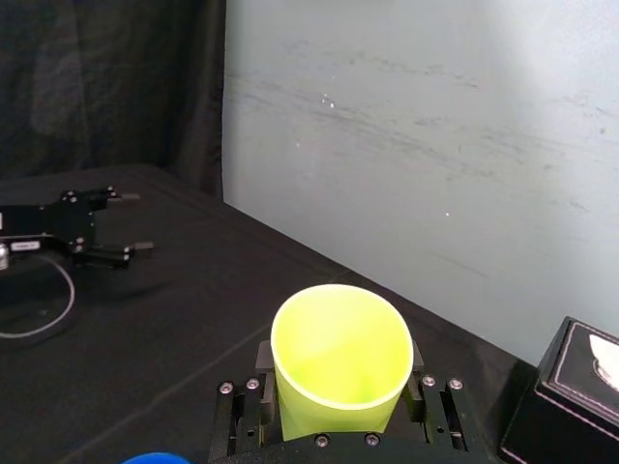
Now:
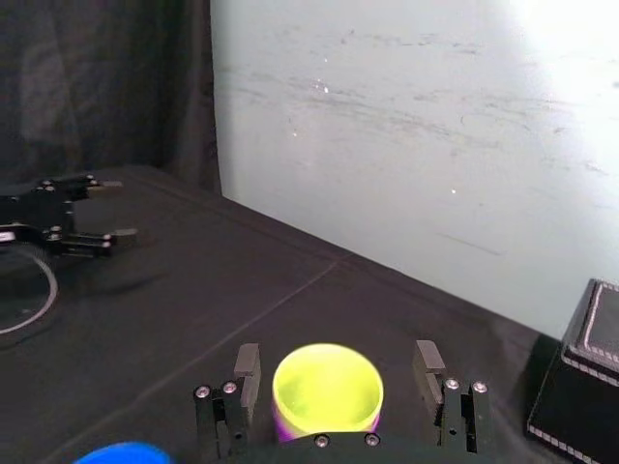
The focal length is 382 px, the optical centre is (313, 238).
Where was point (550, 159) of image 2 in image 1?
[539, 192]
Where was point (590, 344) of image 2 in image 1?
[560, 380]
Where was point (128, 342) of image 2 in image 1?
[141, 348]
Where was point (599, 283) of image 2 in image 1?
[573, 321]
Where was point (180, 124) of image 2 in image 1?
[187, 126]
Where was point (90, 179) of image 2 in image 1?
[110, 191]
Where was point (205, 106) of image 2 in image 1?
[212, 111]
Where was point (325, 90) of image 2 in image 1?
[331, 105]
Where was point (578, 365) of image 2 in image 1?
[549, 399]
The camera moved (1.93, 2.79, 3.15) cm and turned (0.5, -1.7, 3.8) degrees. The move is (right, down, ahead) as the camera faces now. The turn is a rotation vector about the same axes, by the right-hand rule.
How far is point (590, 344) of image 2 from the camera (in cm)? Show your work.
Same point in image 1: (560, 380)
Lens distortion: small
Without the rotation = (560, 380) rotated by (-0.5, 1.7, -3.8) degrees = (586, 369)
Shift in y = 369 - 344 = 25 px
Pixels from centre = 369 - 238 = 131 px
Depth = (focal length * move down - pixels from centre * move ahead) / shift = (382 * 2.79 - 131 * 3.15) / 25 = (1065.78 - 412.65) / 25 = 653.13 / 25 = 26.1 cm
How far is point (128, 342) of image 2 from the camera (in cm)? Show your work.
Same point in image 1: (141, 348)
Lens distortion: small
Without the rotation = (141, 348) rotated by (-0.5, 1.7, -3.8) degrees = (162, 361)
Shift in x = 162 - 128 = 34 px
Pixels from centre = 162 - 313 = -151 px
Depth = (focal length * move right - pixels from centre * move ahead) / shift = (382 * 1.93 - (-151) * 3.15) / 34 = (737.26 - (-475.65)) / 34 = 1212.91 / 34 = 35.7 cm
